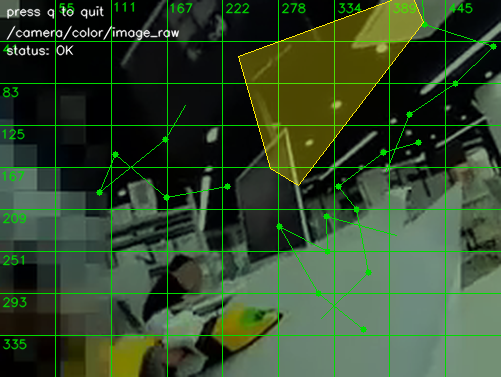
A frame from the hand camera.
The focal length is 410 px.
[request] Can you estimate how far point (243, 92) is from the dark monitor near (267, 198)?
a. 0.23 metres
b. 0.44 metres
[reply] a
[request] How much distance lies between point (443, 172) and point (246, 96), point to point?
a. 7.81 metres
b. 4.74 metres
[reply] b
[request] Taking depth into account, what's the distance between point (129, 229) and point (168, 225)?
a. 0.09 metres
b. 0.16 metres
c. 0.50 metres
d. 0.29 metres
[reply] c
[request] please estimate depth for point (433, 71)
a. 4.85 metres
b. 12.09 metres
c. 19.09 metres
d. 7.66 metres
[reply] a
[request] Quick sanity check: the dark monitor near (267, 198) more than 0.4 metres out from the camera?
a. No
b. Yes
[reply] b
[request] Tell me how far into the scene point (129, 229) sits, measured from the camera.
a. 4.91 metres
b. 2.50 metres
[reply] a
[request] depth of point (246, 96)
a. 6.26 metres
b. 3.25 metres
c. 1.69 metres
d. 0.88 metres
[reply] d
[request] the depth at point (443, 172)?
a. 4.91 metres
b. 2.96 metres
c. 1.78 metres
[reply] a
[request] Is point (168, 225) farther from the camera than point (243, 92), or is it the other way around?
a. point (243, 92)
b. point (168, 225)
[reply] b
